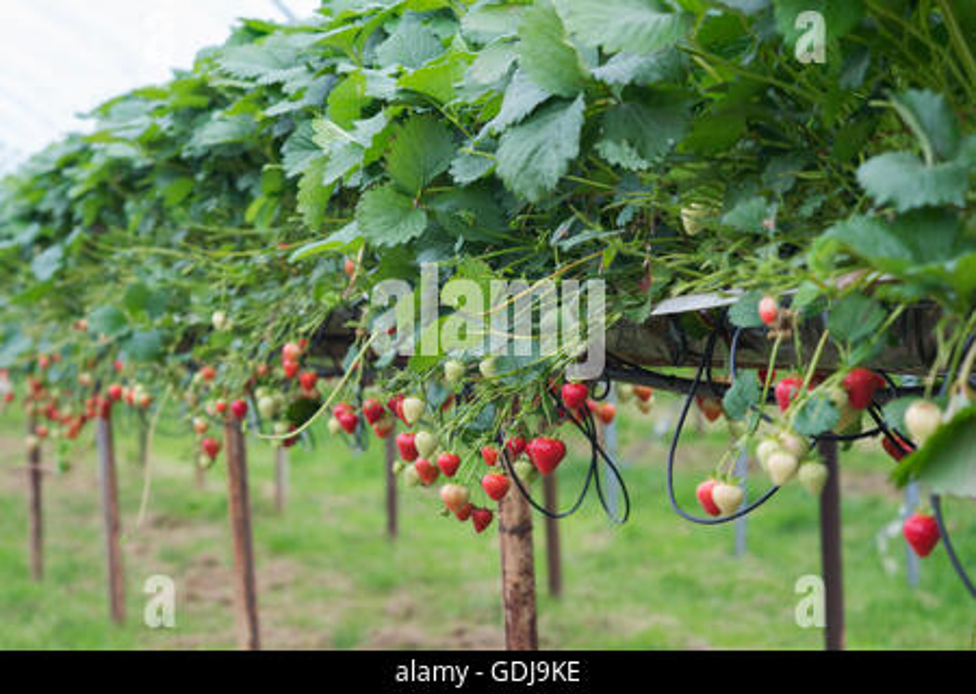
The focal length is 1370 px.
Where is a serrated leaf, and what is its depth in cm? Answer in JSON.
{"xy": [541, 148], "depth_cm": 115.5}
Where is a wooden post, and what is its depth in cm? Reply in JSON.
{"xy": [241, 536], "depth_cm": 304.0}
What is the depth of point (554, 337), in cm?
132.8
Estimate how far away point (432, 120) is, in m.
1.36
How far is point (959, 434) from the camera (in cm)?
99.6
